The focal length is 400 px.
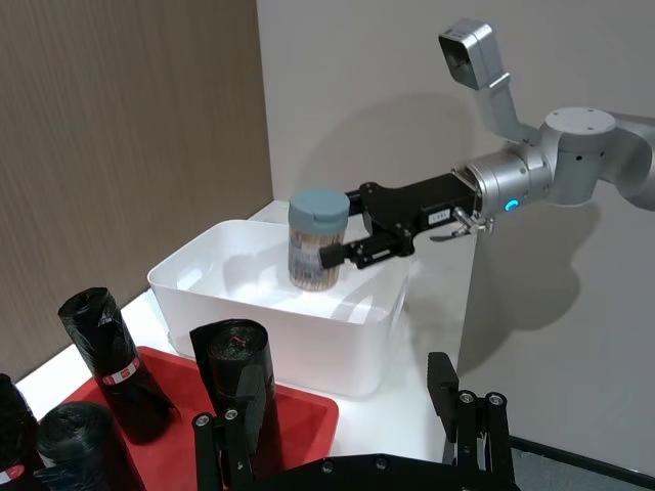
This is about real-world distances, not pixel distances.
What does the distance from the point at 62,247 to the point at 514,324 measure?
3.003ft

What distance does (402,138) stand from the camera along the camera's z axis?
2.715 ft

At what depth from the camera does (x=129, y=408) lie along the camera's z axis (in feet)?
1.24

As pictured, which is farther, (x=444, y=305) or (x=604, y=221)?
(x=604, y=221)

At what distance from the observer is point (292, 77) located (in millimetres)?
856

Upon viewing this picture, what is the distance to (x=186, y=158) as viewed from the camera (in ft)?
2.31

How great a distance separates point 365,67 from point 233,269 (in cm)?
47.3

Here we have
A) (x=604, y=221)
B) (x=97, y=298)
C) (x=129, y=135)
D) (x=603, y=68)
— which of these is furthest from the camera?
(x=604, y=221)

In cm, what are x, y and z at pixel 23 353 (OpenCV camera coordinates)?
(-37.6, 13.9, 48.9)

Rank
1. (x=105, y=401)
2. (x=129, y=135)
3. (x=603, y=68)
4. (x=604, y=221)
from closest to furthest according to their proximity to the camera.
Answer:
(x=105, y=401) → (x=129, y=135) → (x=603, y=68) → (x=604, y=221)

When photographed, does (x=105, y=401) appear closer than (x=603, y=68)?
Yes

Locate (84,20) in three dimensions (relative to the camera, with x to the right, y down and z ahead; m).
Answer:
(-0.306, -0.274, 0.499)

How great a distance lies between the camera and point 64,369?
0.52m

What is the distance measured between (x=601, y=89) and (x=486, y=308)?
20.13 inches

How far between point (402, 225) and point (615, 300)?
2.472 ft

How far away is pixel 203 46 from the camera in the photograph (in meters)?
0.69

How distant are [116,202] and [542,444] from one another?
1171 millimetres

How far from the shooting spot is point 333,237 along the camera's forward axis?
1.145 ft

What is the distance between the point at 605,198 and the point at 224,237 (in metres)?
0.71

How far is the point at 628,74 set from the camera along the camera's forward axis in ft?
2.15

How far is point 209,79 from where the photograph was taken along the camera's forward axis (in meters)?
0.72

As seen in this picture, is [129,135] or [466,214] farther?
[129,135]

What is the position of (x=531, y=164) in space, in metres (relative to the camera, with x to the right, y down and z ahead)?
(0.185, -0.070, 0.368)
